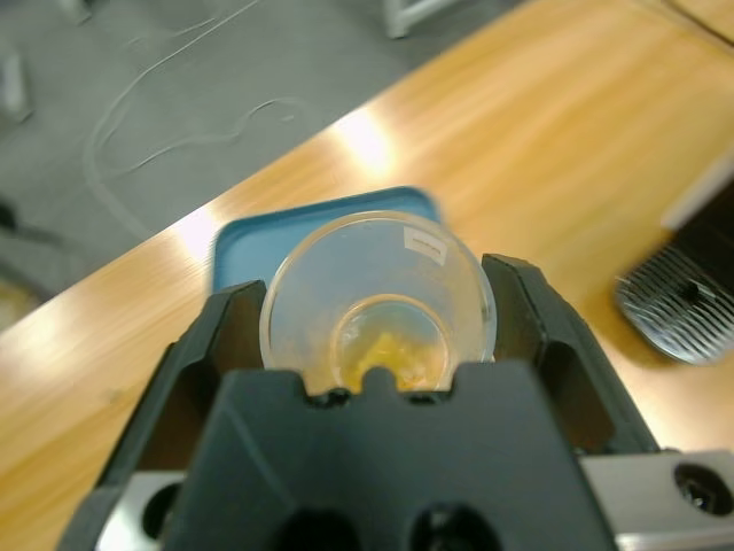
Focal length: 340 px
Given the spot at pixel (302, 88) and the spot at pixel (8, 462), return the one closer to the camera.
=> The spot at pixel (8, 462).
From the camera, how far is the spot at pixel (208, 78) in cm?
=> 168.9 cm.
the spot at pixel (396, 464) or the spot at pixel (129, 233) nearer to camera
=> The spot at pixel (396, 464).
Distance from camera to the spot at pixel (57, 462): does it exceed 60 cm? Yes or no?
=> No.
